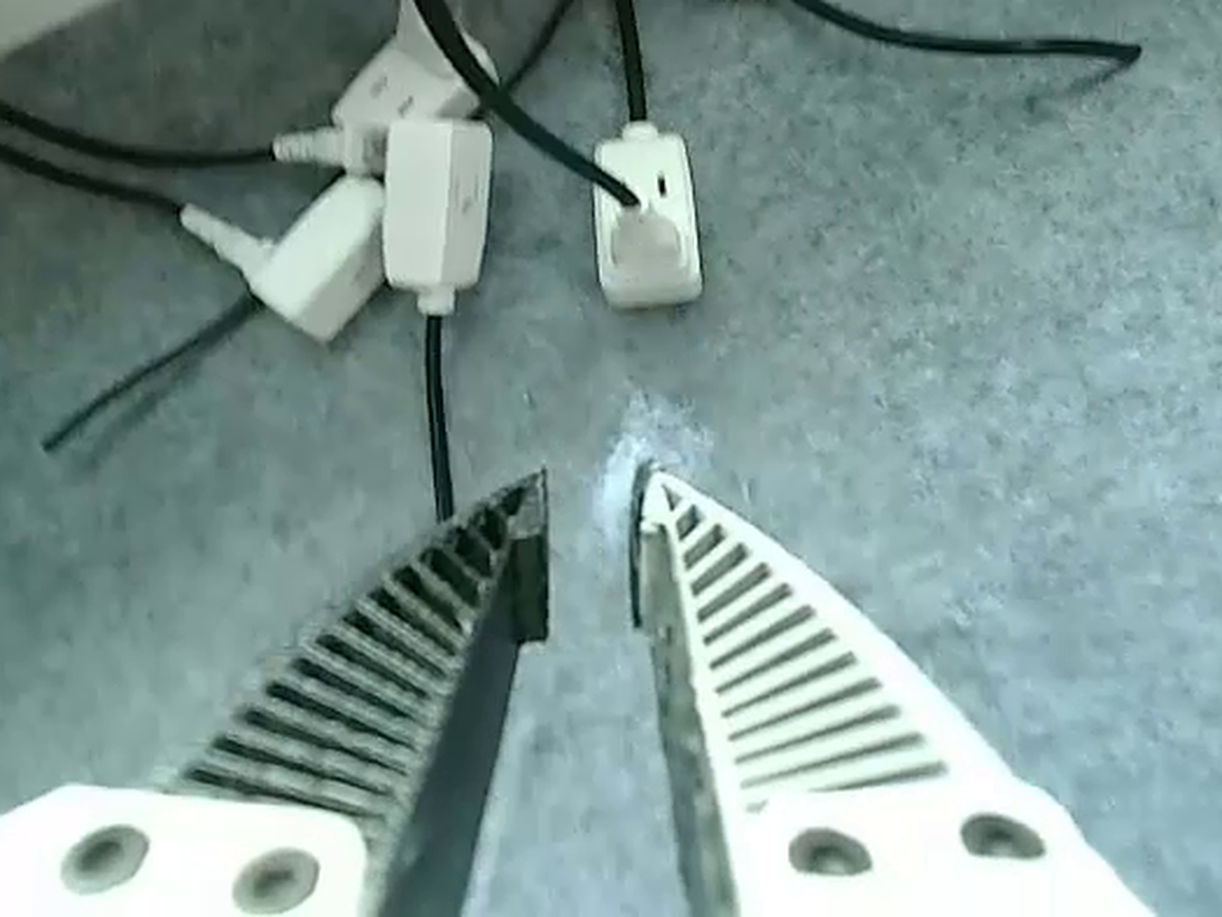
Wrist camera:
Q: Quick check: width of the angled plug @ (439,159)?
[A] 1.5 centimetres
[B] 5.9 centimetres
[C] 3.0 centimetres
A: [C]
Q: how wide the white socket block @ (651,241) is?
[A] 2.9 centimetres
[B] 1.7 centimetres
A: [A]
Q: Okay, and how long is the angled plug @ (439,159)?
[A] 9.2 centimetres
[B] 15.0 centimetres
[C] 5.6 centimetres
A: [C]
